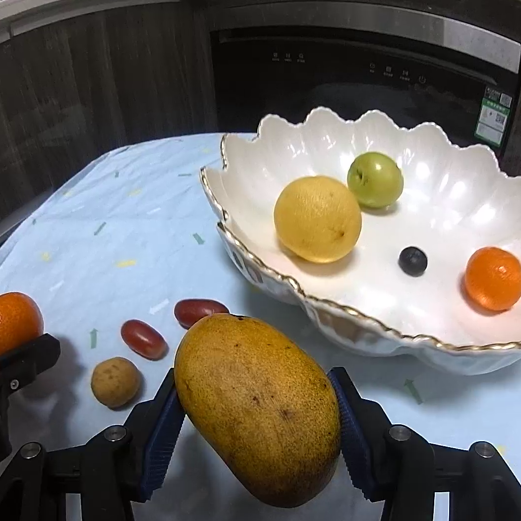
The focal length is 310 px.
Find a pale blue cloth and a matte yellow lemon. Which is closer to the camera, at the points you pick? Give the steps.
Pale blue cloth: pixel (126, 241), depth: about 23.6 cm
Matte yellow lemon: pixel (316, 212), depth: about 16.7 cm
Comparison: 16.7 < 23.6
Closer: matte yellow lemon
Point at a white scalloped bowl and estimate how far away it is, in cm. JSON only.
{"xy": [456, 205], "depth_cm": 23.6}
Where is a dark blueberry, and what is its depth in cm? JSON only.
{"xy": [413, 259], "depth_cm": 18.6}
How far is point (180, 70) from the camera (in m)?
0.527
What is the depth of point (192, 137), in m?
0.392
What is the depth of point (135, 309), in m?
0.189
